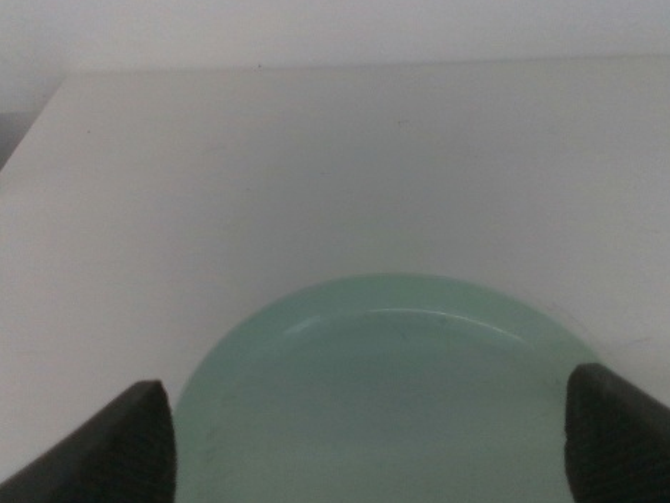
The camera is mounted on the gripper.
the spot at 589,387 depth value: 105 millimetres
the spot at 390,362 camera distance: 299 millimetres
the spot at 269,142 distance to camera: 488 millimetres
farther one between the spot at 652,355 and the spot at 605,30: the spot at 605,30
depth order the spot at 103,463 vs the spot at 185,447 - farther: the spot at 185,447
